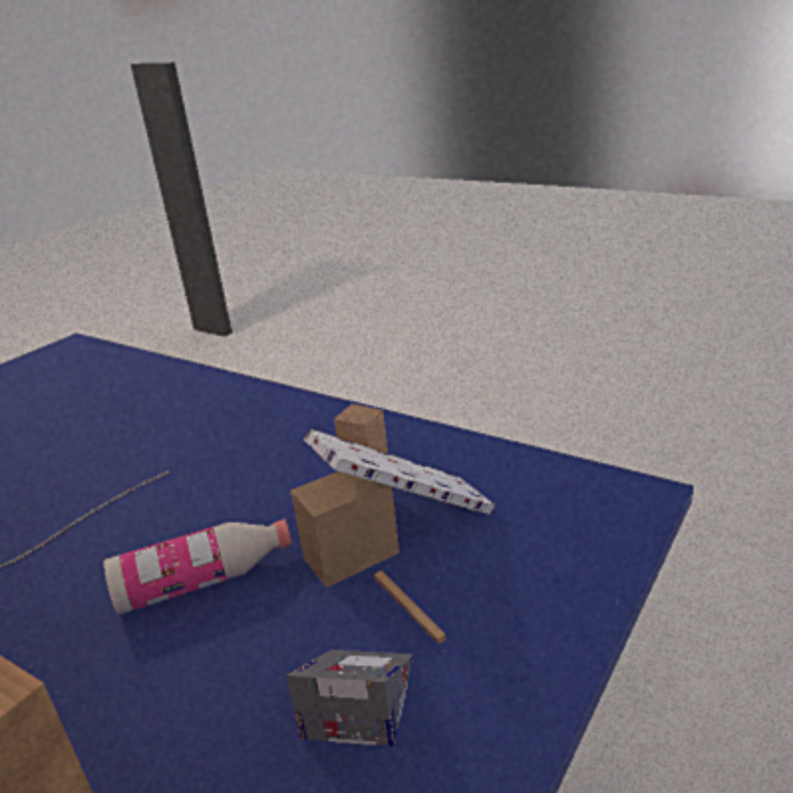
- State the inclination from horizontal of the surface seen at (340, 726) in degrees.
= 90
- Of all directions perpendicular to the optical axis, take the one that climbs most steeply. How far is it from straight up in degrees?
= 28
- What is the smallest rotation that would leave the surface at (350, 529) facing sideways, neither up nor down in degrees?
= 0
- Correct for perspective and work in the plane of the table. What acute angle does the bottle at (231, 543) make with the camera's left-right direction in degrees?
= 21
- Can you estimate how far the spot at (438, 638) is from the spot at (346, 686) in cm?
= 14.2
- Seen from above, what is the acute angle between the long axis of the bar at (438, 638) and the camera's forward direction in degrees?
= 30
